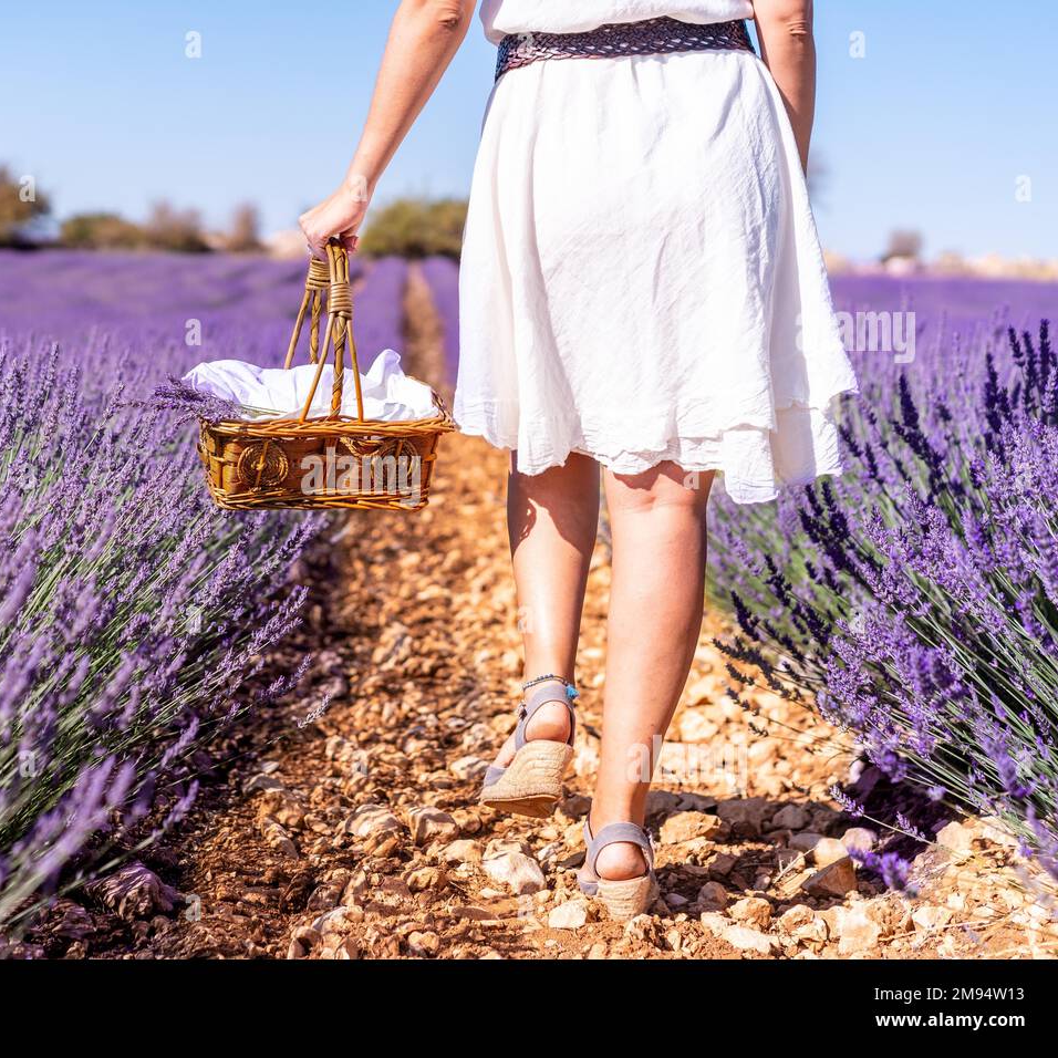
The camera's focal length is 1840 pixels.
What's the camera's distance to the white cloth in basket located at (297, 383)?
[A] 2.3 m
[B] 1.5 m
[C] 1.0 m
[A]
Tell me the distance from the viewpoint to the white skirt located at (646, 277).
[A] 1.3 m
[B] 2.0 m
[B]
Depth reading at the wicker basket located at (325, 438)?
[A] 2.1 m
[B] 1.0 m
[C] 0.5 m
[A]
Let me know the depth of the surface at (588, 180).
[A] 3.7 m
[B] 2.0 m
[B]
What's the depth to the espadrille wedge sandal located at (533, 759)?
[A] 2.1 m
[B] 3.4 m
[A]
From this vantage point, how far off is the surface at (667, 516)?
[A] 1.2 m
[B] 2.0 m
[B]
